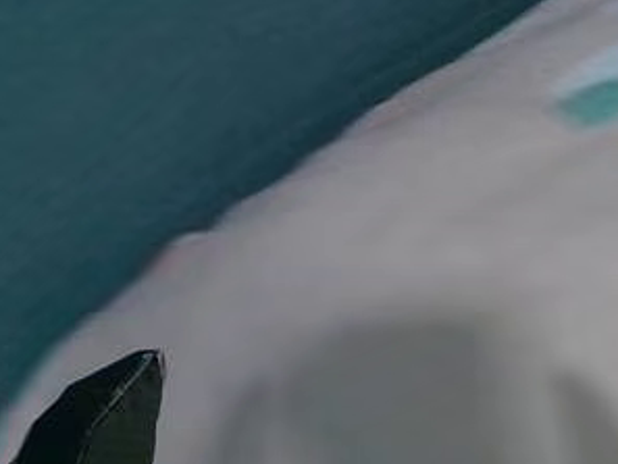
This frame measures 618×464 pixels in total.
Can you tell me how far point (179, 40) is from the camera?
0.293 meters

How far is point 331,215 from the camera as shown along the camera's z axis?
0.219 meters

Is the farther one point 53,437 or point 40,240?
point 40,240

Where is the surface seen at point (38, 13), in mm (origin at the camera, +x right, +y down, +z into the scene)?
(-83, -67, 264)

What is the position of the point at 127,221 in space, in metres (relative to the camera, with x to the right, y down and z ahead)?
(-0.067, -0.004, 0.318)

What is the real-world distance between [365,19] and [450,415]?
8.34 inches

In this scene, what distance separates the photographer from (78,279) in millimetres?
319

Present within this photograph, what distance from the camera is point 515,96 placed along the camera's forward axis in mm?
228

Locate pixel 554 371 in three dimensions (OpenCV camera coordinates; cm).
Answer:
(4.4, 2.5, 14.9)

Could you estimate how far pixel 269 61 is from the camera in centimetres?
31.7

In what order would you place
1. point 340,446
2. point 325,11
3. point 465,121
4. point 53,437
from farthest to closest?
point 325,11 → point 465,121 → point 340,446 → point 53,437

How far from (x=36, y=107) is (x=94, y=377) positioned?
0.198 metres

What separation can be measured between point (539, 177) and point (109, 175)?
6.58 inches

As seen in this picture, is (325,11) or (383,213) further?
(325,11)

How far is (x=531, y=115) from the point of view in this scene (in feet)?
0.707

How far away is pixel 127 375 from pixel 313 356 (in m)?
0.085

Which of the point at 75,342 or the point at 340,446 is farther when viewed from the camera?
the point at 75,342

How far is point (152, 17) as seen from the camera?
283mm

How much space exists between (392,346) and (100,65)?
16.0cm

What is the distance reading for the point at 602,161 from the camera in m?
0.189

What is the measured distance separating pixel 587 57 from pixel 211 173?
5.99 inches

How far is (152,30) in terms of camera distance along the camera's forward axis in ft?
0.938

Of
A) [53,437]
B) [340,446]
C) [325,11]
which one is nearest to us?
[53,437]
